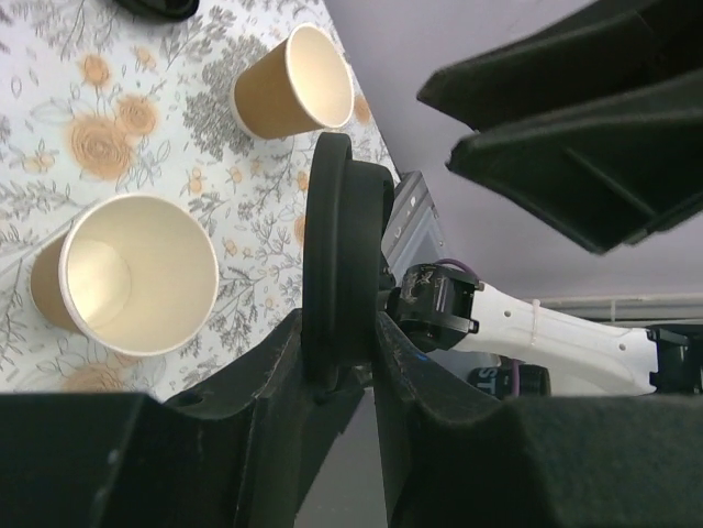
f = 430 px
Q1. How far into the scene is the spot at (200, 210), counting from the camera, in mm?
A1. ~367 mm

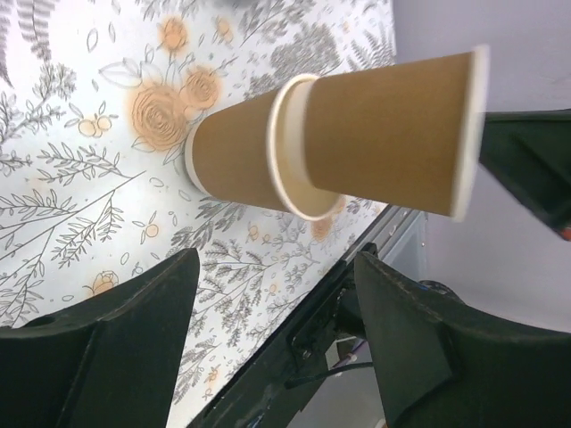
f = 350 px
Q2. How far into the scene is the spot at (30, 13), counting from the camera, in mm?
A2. ~175 mm

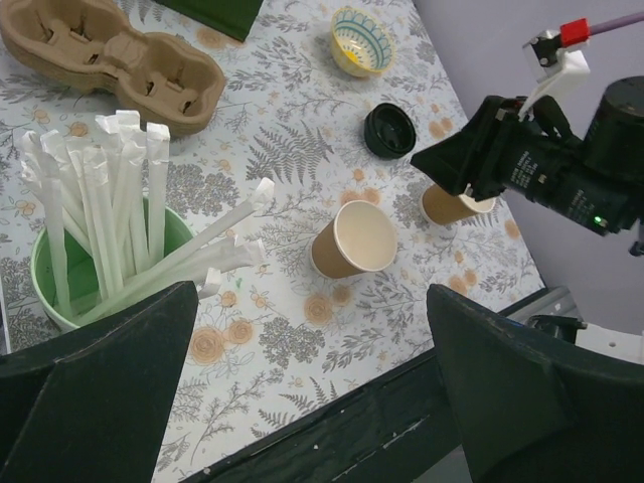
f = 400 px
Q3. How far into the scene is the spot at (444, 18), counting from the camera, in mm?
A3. ~849 mm

